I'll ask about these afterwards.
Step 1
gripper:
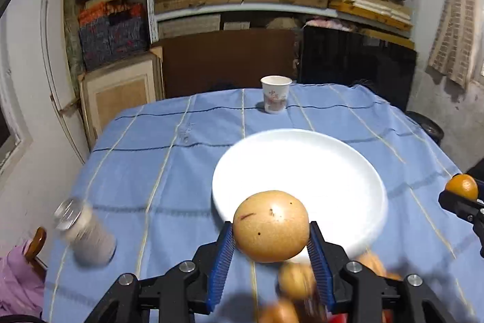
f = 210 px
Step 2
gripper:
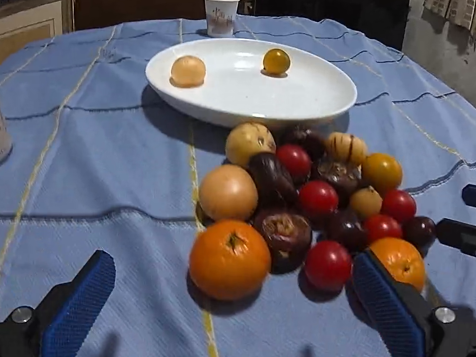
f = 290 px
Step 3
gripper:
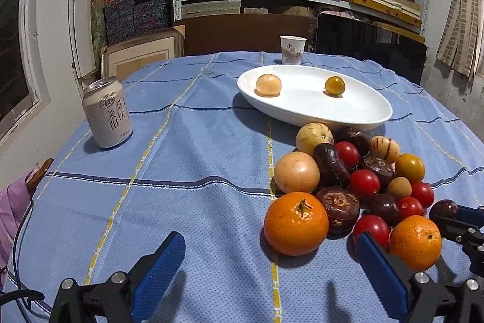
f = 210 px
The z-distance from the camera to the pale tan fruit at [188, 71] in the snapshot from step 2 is thirty-three centimetres.
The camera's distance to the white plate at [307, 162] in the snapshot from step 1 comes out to thirty-seven centimetres.
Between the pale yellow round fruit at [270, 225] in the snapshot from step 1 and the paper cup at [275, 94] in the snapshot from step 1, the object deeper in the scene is the paper cup.
